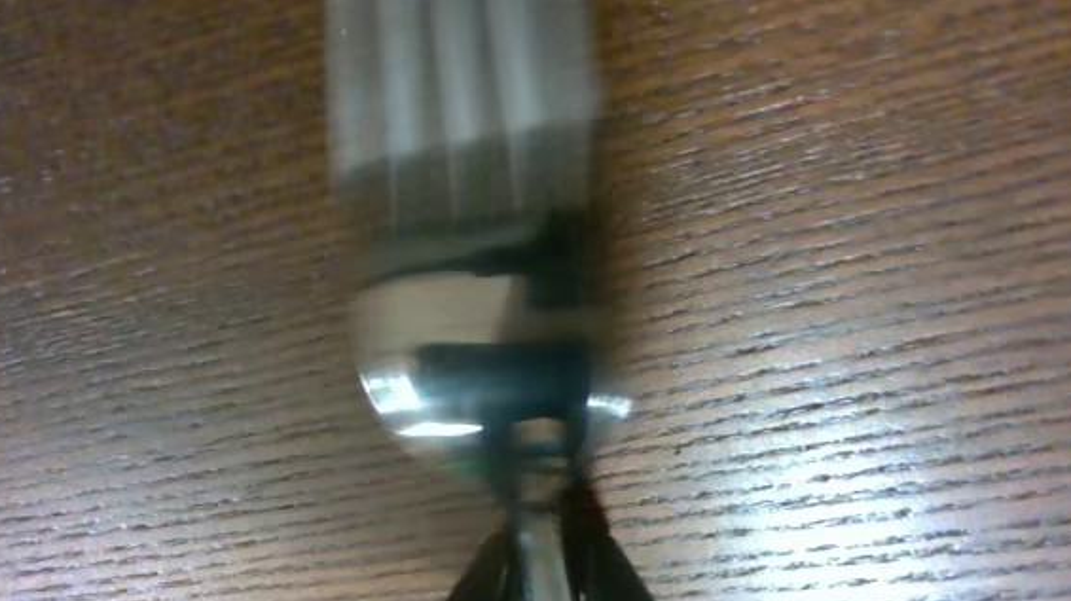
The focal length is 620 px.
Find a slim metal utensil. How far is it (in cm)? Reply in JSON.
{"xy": [461, 72], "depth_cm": 7.2}
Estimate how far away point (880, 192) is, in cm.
7.7
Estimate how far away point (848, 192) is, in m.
0.077
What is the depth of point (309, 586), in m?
0.103
